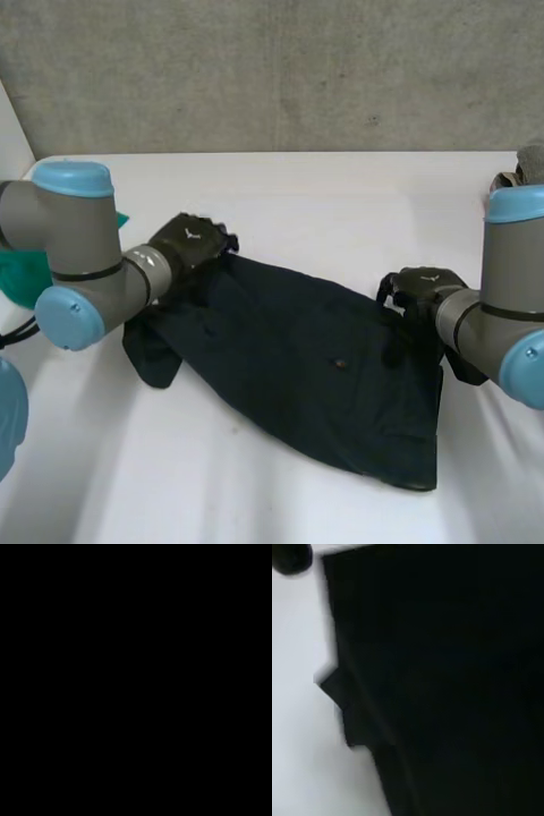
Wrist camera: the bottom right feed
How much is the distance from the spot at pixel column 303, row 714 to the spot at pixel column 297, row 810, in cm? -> It's about 7.3 cm.
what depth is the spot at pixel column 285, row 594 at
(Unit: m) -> It's about 0.467 m away.
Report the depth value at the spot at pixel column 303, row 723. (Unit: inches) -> The spot at pixel column 303, row 723 sits about 13.4 in away.
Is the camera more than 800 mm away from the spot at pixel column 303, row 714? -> No.
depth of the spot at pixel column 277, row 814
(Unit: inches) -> The spot at pixel column 277, row 814 sits about 11.7 in away.
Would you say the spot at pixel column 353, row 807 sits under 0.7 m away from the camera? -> Yes.
